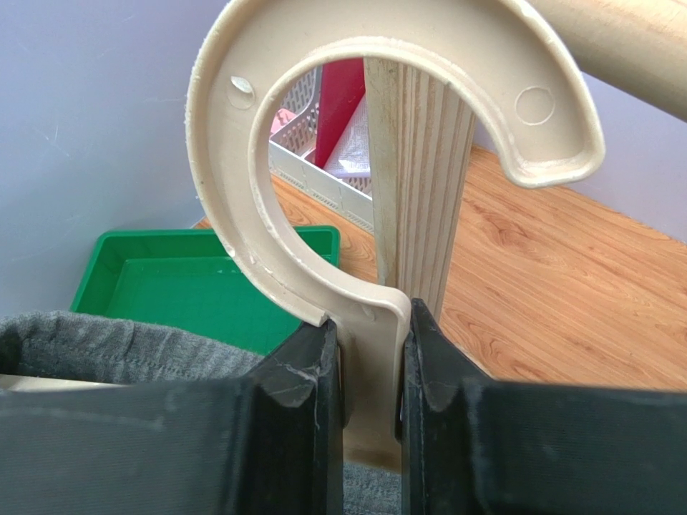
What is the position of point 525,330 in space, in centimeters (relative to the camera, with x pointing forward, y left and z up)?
(64.2, -26.1, -10.4)

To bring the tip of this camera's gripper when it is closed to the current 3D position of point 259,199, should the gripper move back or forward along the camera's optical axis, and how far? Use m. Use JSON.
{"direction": "back", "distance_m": 0.037}

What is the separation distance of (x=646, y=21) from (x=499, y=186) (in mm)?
747

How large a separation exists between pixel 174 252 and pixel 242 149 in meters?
0.695

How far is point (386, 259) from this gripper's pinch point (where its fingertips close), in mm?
86

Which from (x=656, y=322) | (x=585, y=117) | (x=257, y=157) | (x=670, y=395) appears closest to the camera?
(x=670, y=395)

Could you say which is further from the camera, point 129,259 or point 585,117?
point 129,259

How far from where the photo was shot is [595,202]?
2.479ft

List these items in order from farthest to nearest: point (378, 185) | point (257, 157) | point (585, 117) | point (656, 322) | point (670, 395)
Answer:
point (656, 322), point (378, 185), point (257, 157), point (585, 117), point (670, 395)

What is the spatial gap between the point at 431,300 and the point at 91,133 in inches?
22.33

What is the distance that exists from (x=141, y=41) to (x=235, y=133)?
0.634m

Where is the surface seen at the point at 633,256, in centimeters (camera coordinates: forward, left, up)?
(68.9, -45.7, 0.2)

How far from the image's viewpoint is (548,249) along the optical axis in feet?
2.336

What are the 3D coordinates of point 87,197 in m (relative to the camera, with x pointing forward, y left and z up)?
(0.689, 0.366, 0.086)

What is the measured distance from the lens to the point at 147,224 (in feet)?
2.597

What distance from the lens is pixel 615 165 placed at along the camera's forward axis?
686 millimetres

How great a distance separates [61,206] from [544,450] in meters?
0.756

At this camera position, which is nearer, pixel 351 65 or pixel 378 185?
pixel 378 185

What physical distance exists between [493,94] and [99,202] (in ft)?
2.388

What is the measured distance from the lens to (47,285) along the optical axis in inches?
28.00

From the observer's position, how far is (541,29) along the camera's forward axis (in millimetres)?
82

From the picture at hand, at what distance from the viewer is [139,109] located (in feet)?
2.226

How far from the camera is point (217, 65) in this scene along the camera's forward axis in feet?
0.330

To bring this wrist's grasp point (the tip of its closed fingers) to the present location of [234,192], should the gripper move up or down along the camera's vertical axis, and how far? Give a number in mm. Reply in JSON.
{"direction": "up", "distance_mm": 32}

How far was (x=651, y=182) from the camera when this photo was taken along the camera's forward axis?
0.663 metres

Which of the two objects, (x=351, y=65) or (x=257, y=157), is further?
(x=351, y=65)

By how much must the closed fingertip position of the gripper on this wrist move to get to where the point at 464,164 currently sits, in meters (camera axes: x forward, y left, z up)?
(0.056, -0.044, 0.059)
